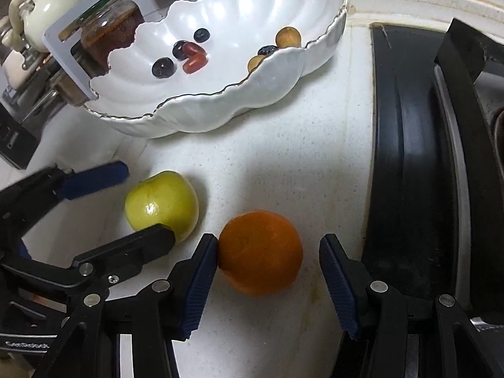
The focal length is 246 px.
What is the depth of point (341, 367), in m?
0.089
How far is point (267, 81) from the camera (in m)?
0.136
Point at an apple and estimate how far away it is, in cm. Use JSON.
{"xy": [161, 204], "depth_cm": 12.7}
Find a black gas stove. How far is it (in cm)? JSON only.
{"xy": [463, 178], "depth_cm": 10.8}
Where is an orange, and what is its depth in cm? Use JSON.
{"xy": [260, 253], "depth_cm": 10.7}
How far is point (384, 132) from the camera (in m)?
0.155
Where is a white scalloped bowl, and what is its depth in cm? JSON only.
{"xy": [200, 95], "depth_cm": 12.4}
